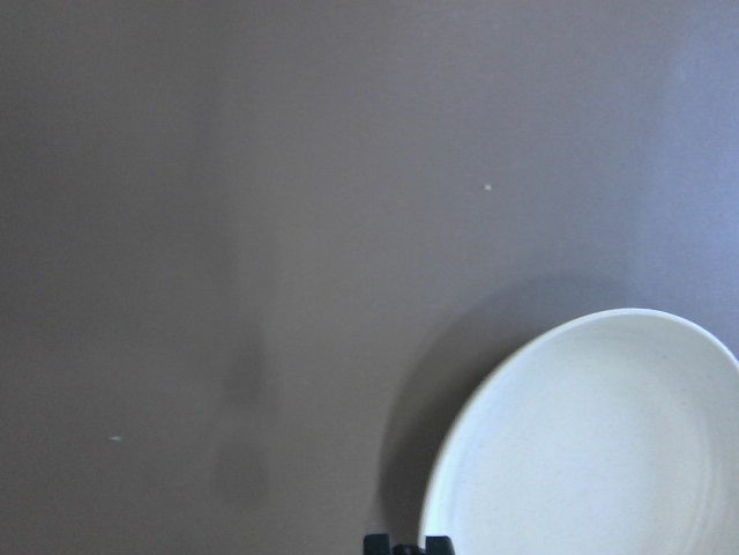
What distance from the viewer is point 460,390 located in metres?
0.250

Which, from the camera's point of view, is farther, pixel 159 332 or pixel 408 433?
pixel 408 433

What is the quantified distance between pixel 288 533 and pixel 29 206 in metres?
0.165

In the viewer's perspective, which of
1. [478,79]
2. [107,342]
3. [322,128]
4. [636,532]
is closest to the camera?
[107,342]

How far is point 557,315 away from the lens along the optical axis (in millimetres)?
267

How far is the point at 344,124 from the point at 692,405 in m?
0.218

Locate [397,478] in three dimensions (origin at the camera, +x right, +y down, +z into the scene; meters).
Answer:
(0.012, 0.088, 0.240)

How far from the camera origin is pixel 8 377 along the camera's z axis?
197 mm

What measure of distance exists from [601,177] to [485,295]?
88mm

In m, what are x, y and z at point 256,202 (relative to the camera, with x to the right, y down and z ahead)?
(-0.047, -0.032, 0.221)

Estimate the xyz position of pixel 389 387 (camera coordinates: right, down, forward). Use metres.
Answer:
(0.009, 0.048, 0.239)

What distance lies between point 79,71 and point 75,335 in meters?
0.099

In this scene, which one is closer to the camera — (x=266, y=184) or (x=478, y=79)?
(x=266, y=184)

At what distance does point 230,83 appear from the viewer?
217mm

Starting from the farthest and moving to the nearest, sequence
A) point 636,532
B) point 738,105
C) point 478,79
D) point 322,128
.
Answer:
point 738,105, point 636,532, point 478,79, point 322,128

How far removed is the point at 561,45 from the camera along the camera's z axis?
0.262 metres

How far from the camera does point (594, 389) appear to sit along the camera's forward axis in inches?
10.18

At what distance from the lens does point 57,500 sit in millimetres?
203

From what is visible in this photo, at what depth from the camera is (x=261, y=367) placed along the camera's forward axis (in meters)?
0.224

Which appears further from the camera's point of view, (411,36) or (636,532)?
(636,532)

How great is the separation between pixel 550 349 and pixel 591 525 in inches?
3.70

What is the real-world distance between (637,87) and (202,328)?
9.66 inches

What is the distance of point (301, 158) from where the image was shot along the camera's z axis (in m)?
0.226
